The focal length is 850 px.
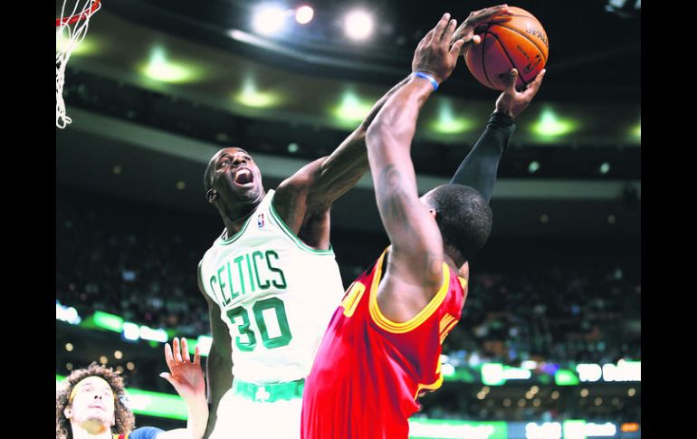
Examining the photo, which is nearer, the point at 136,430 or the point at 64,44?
the point at 136,430

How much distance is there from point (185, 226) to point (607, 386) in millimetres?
11064

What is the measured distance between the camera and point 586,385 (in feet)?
61.0

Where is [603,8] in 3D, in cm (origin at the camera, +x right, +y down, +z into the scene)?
(517, -428, 1717)

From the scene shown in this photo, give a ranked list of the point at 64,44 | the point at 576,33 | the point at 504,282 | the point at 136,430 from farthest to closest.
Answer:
the point at 504,282, the point at 576,33, the point at 64,44, the point at 136,430

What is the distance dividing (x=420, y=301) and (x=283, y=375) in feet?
4.17

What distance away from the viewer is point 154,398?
50.3 ft

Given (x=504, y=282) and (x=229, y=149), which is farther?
(x=504, y=282)

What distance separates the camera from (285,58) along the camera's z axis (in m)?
17.8

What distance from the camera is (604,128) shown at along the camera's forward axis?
70.6 feet

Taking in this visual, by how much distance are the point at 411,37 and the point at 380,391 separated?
16.6m

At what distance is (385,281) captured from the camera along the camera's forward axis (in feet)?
8.13

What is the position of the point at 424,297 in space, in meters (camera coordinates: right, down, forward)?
(0.22, 0.23, 2.45)

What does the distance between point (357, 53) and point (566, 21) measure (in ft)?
14.8

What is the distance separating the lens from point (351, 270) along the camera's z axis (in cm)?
2200

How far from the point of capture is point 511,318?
20.8 m

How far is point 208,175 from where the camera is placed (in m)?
4.02

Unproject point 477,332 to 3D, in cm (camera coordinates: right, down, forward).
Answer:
(305, 268, 2003)

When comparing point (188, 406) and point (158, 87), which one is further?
point (158, 87)

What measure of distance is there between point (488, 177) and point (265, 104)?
17.3 meters

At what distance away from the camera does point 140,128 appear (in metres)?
18.6

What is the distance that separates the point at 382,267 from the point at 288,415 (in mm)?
1190

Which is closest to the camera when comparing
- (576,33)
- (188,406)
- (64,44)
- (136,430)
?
(188,406)
